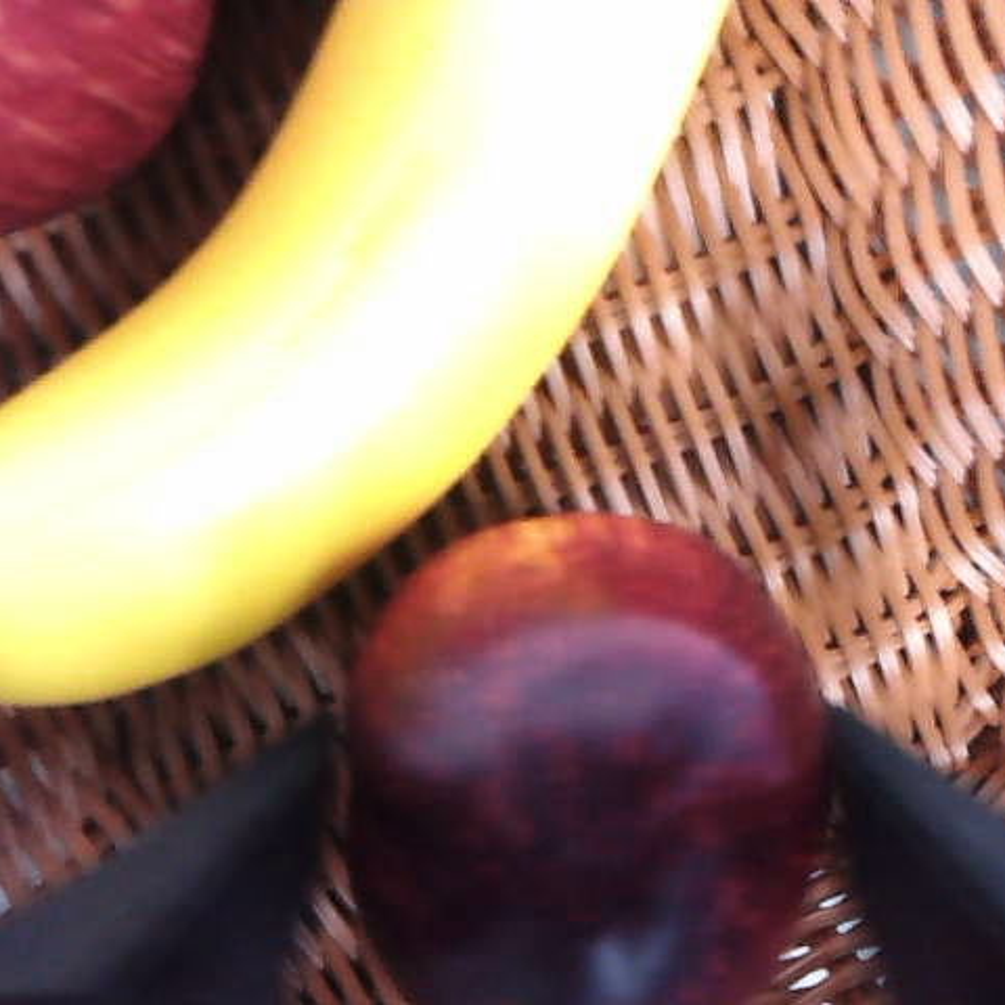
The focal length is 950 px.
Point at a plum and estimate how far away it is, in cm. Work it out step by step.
Pixel: (589, 756)
Opposite edges: (350, 758), (823, 758)
Size in pixels = 823 - 350 = 473 px
True size ~ 4.9 cm
Depth = focal length * true size / size in pixels = 950 * 4.9 / 473 = 9.8 cm
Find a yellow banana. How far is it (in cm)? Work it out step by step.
Pixel: (319, 377)
Opposite edges: (203, 245), (456, 481)
Size in pixels = sqrt((456 - 203)**2 + (481 - 245)**2) = 346 px
True size ~ 3.9 cm
Depth = focal length * true size / size in pixels = 950 * 3.9 / 346 = 10.7 cm
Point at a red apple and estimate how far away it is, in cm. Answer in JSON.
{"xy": [24, 86], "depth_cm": 9.3}
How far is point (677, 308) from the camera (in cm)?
14.9
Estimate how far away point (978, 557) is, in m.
0.15
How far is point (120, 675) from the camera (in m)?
0.10
